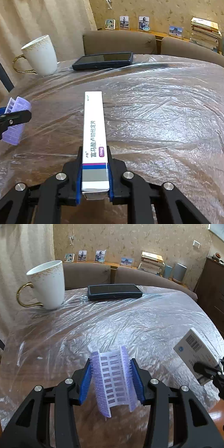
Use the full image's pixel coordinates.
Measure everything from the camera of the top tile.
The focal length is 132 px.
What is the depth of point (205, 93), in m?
0.200
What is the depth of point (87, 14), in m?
1.309
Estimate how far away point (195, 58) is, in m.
0.653
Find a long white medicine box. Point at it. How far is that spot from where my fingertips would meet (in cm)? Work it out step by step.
Where the fingertips would meet: at (95, 156), depth ≈ 12.9 cm
Long white medicine box: at (94, 134), depth ≈ 11.5 cm
Ahead = object depth - fingertip depth = 11.5 - 12.9 = -1.4 cm
Right of the fingertips ≈ -0.1 cm
Down from the fingertips ≈ -2.4 cm
Distance = √(ahead² + right² + down²) = √((-1.4)² + (-0.1)² + (-2.4)²) = 2.8 cm
